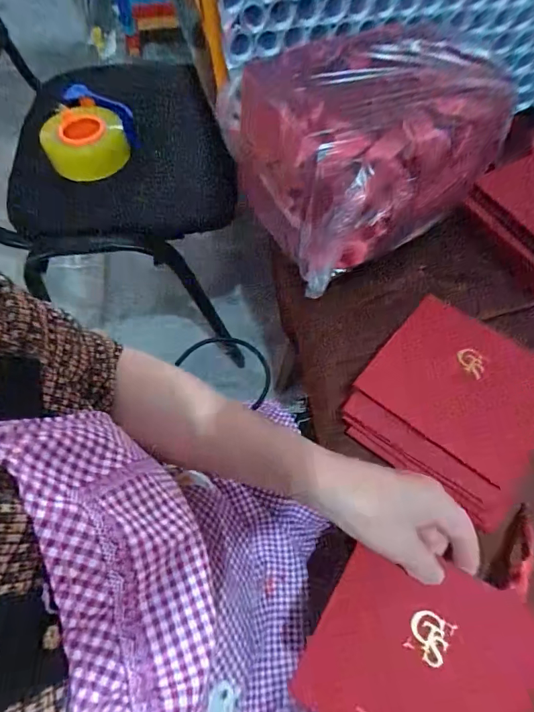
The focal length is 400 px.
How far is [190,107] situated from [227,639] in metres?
0.783

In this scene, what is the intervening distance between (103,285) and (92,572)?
44.64 inches

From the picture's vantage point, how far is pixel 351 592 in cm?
30.6

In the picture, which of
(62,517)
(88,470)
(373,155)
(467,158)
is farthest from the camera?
(467,158)

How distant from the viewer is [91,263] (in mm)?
1145

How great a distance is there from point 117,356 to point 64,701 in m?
0.213

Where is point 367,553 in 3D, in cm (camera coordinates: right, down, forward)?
(7.8, 15.4, 31.1)

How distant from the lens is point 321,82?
1.299 ft

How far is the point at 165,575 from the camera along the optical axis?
21.7cm

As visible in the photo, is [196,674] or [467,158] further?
[467,158]

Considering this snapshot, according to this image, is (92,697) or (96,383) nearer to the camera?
(92,697)

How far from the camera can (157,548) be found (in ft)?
0.685

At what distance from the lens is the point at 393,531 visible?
0.875ft

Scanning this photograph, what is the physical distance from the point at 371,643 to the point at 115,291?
1.136m

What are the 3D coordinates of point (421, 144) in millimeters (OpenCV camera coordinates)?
(138, -189, 357)

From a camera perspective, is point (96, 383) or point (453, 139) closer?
point (96, 383)

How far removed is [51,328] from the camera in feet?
0.826

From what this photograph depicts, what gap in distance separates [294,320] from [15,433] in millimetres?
665

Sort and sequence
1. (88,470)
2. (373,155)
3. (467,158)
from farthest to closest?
(467,158)
(373,155)
(88,470)

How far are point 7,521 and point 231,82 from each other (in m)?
0.501

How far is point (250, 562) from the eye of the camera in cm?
36.8

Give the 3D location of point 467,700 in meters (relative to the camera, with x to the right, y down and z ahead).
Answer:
(0.136, 0.233, 0.270)

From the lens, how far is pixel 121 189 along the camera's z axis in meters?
0.887
